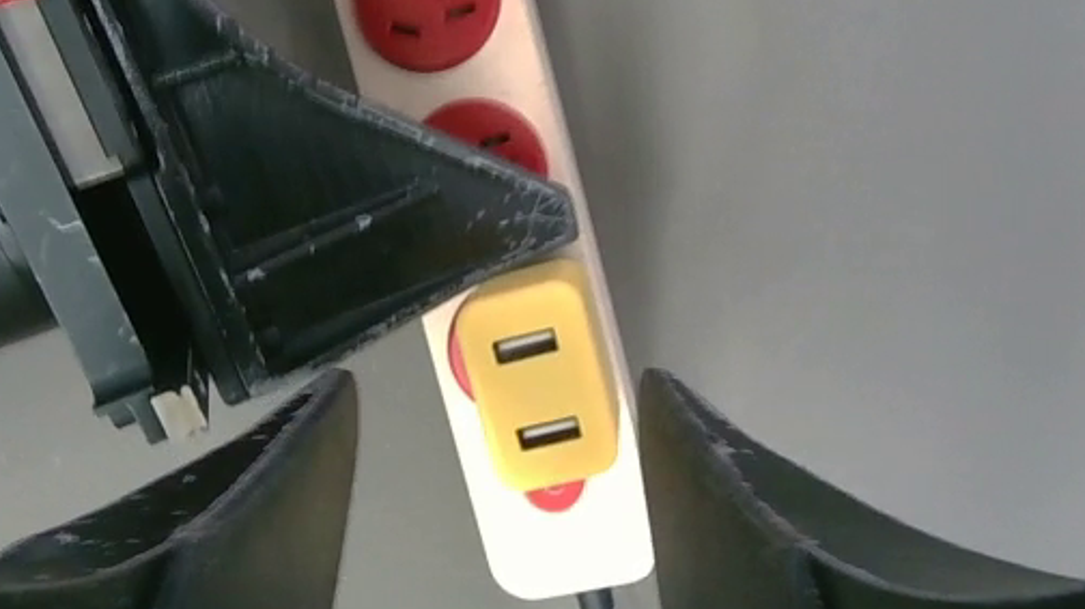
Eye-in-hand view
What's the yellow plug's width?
about 3.1 centimetres

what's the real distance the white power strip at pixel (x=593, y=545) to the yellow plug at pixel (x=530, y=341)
about 6.5 centimetres

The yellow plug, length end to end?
about 4.9 centimetres

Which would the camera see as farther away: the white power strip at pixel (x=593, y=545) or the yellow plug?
the white power strip

